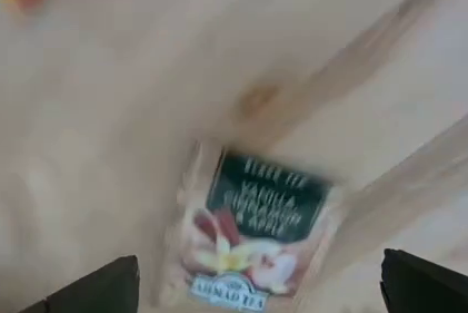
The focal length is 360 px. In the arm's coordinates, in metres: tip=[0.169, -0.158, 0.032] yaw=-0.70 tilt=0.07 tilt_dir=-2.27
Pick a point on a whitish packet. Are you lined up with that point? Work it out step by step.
Whitish packet: pixel (251, 232)
Going straight down, the gripper lands at: (249, 201)
Error right in the image: about 0.001 m
Error up in the image: about -0.015 m
Image right, in the arm's axes = (cos(yaw), sin(yaw)) = (cos(-0.70), sin(-0.70)) = (0.765, -0.644)
Image up, in the arm's axes = (-sin(yaw), cos(yaw)) = (0.644, 0.765)
Move = error right * image right + error up * image up = 0.001 * (0.765, -0.644) + (-0.015) * (0.644, 0.765) = (-0.009, -0.012) m
New position = tip + move = (0.169, -0.158) + (-0.009, -0.012) = (0.160, -0.170) m
Distance to move = sqrt((-0.009)^2 + (-0.012)^2) = 0.015 m
Lined up (within 0.02 m)? 0.015 < 0.02, so yes
